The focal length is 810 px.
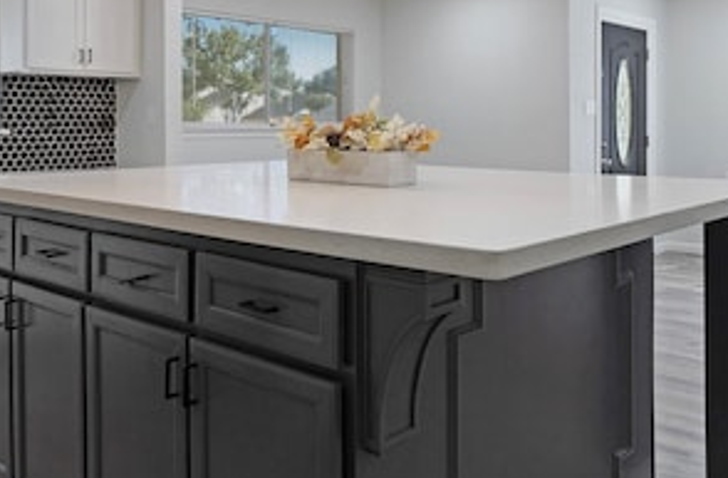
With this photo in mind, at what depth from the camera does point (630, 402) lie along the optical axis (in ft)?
7.44

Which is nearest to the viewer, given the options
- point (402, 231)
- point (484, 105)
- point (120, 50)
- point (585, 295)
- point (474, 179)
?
point (402, 231)

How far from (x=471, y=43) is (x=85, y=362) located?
4.66 meters

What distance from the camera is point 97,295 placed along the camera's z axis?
2.03 m

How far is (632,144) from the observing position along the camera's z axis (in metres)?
6.58

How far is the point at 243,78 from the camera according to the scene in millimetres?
5796

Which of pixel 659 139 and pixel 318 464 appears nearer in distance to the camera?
pixel 318 464

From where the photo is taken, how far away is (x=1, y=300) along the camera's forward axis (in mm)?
2393

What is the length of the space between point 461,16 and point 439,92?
0.64 metres

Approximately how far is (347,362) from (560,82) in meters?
4.59

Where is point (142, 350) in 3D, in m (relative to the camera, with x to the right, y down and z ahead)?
(-0.50, 0.24, 1.89)

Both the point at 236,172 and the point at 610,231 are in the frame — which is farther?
the point at 236,172

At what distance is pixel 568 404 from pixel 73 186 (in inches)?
57.7

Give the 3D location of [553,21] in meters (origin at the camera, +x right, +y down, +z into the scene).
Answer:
(1.35, -1.56, 5.57)

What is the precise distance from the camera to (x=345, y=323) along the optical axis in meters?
1.42

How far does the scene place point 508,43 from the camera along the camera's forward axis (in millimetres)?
5876

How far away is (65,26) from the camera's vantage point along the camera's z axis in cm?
443

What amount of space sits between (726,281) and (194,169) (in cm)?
190

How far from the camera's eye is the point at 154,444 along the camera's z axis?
1.89 meters

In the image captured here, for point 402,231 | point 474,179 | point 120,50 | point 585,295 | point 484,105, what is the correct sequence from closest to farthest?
point 402,231 < point 585,295 < point 474,179 < point 120,50 < point 484,105

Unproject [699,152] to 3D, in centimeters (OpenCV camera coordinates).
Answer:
(289, -75, 681)

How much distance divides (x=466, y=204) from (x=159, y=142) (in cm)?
334

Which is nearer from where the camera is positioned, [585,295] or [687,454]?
[585,295]
